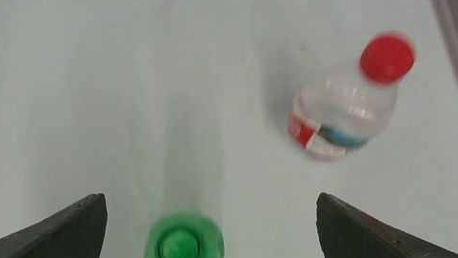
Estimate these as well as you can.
the red cap at (387, 58) real width: 3.4cm
